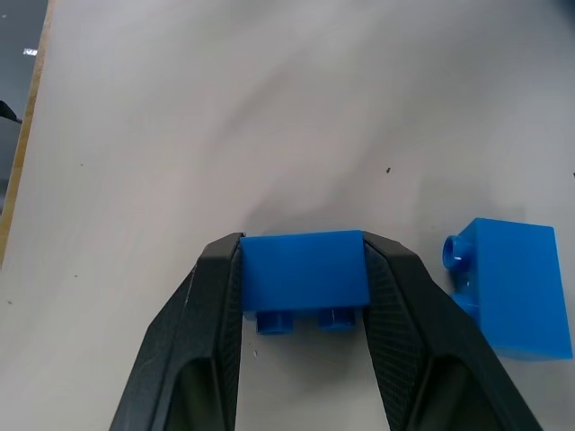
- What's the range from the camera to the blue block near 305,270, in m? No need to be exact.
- Approximately 0.09 meters.
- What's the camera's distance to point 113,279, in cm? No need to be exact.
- Approximately 11 centimeters.
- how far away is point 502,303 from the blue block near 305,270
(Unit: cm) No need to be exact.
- Approximately 5 centimeters.
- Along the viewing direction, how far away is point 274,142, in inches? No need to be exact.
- Approximately 5 inches.
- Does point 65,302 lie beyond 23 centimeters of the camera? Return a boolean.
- False
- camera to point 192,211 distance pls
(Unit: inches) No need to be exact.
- Approximately 5 inches.
